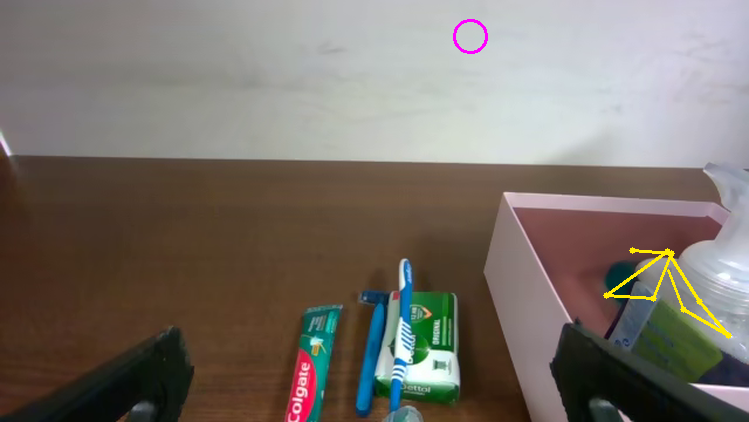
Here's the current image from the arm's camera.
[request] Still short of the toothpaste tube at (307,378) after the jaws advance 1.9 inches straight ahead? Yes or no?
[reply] yes
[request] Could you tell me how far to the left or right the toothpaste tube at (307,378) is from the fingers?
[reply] 1.8 inches left
